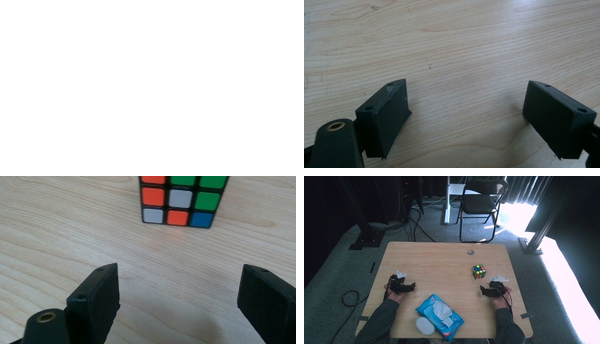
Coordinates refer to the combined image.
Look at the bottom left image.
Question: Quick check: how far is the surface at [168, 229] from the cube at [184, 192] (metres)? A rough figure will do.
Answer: 0.03 metres

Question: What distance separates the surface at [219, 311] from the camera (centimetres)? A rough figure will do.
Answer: 12 centimetres

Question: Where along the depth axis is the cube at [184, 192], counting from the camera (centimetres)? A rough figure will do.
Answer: 13 centimetres

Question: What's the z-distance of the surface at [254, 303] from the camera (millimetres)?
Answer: 82 millimetres

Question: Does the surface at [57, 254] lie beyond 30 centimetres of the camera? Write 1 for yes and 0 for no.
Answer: 0

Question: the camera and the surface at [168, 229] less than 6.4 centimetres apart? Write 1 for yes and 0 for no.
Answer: 0

